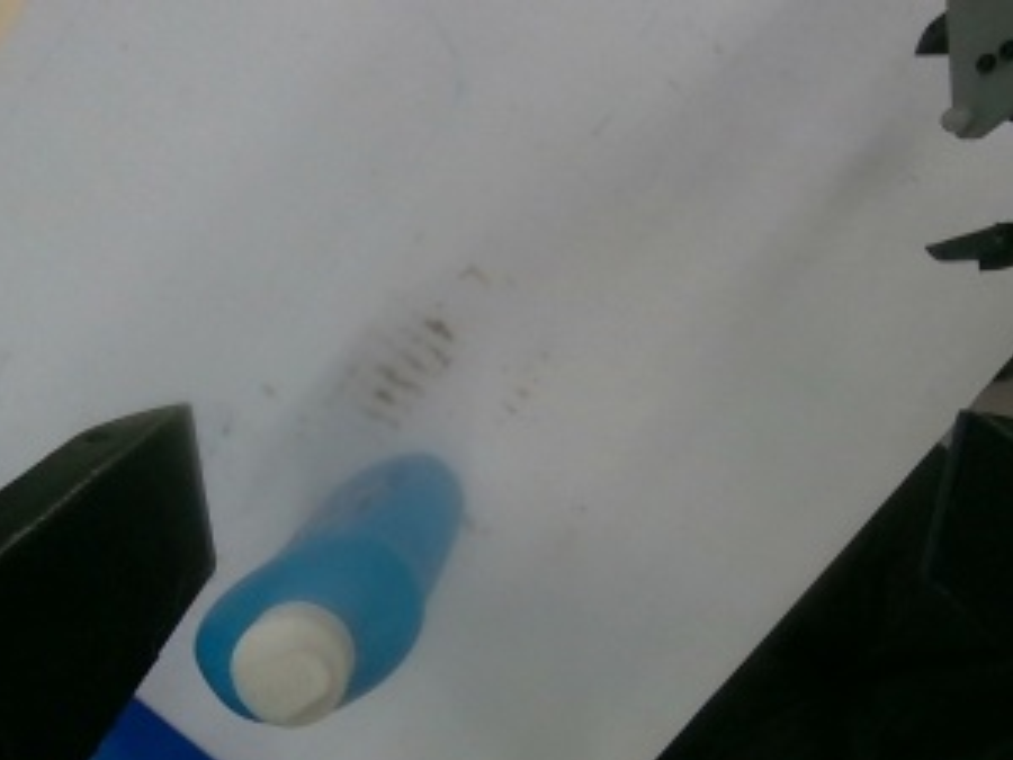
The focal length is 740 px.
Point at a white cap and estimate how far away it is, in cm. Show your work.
Location: (288, 660)
Endpoints: (292, 602), (292, 724)
Apparent size = 724 - 602 = 122 px
True size ≈ 3.2 cm
Distance from the camera = focal length * true size / apparent size = 740 * 3.2 / 122 = 19.4 cm
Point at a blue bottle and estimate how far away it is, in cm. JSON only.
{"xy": [342, 586], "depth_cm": 21.9}
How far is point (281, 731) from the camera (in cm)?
40.5
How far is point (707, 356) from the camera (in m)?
0.377
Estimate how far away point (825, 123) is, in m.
0.364
